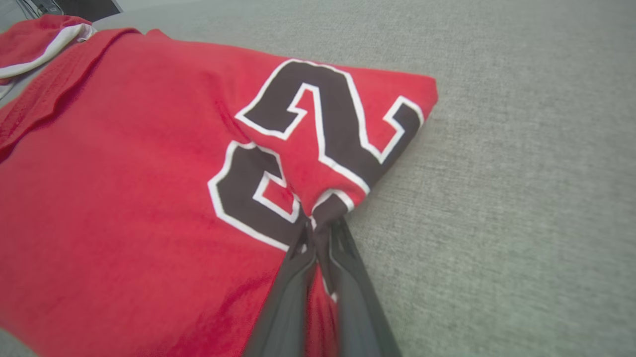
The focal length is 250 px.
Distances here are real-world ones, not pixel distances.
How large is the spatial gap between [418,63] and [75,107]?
0.187 m

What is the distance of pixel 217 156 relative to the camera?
0.324 ft

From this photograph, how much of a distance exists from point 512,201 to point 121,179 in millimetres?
155

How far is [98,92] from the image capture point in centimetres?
12.2

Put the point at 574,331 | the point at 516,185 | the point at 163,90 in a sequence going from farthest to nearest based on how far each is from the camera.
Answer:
the point at 163,90, the point at 516,185, the point at 574,331

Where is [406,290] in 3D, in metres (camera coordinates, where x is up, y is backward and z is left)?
(-0.031, -0.082, -0.030)

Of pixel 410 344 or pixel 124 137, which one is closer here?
pixel 410 344

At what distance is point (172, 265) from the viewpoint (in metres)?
0.086

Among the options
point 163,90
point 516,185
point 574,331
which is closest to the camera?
point 574,331

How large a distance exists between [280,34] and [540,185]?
0.197 meters

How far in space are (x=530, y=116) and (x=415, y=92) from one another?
0.061 metres

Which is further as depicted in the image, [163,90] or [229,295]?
[163,90]

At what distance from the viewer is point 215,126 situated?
0.103 metres

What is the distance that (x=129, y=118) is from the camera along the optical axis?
4.39 inches

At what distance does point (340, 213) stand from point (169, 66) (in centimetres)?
11.1

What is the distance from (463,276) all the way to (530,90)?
0.104m

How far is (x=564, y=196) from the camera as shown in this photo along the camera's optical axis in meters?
0.086

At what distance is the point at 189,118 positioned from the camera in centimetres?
10.6

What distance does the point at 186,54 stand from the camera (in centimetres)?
11.9

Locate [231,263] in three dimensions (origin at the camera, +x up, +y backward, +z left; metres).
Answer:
(-0.022, -0.084, 0.029)

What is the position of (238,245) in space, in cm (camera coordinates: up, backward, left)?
(-1.7, -8.6, 2.7)

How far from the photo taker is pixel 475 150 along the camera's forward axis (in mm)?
103
